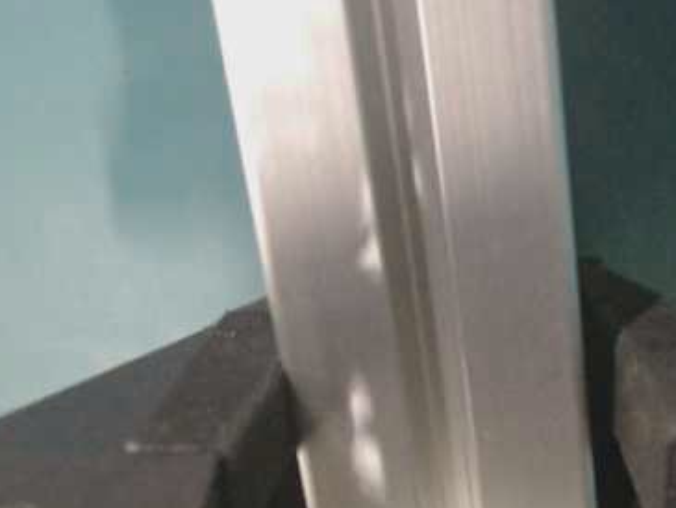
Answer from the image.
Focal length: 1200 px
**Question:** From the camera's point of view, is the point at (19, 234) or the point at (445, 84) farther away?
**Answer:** point at (19, 234)

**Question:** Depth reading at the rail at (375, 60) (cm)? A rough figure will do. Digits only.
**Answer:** 11

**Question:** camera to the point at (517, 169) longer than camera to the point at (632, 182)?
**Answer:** no

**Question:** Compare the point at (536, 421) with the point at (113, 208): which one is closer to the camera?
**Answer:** point at (536, 421)

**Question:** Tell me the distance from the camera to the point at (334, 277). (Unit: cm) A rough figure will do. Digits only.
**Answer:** 12

